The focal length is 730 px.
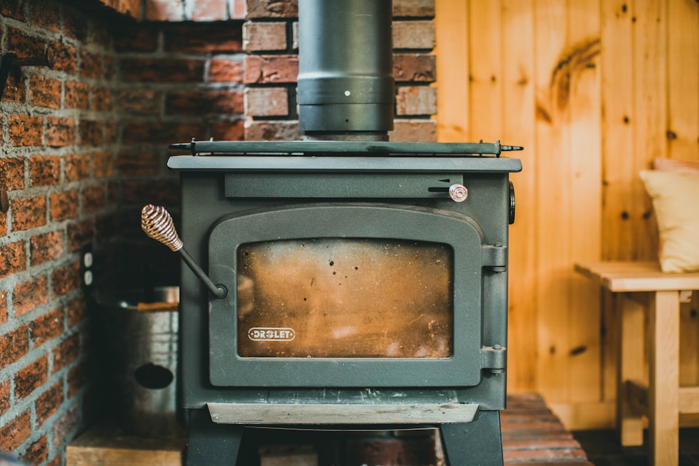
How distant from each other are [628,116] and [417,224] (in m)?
1.07

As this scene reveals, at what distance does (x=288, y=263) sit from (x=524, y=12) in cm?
117

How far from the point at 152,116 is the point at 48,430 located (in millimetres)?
906

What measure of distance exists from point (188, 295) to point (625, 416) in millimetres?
1360

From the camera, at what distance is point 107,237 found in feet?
6.59

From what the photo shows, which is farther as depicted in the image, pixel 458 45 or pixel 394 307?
pixel 458 45

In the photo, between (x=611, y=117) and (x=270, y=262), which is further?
(x=611, y=117)

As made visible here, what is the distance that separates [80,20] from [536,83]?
1269 millimetres

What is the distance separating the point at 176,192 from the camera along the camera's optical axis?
2104 mm

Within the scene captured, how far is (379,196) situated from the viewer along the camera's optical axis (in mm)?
1395

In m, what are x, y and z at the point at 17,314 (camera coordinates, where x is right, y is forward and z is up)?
(-0.69, 1.52, -0.17)

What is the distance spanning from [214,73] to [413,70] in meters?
0.60

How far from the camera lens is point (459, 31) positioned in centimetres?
212

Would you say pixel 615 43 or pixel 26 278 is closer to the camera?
pixel 26 278

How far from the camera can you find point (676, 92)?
215cm

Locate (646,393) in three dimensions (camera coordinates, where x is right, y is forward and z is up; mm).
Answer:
(801, 1965, -434)

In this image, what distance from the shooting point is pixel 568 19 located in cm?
213

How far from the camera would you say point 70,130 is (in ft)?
5.83

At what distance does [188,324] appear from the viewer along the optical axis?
4.74 feet

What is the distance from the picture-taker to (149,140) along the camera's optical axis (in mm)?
2092

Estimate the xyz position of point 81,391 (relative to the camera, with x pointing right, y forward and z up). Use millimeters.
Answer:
(-678, 1841, -401)
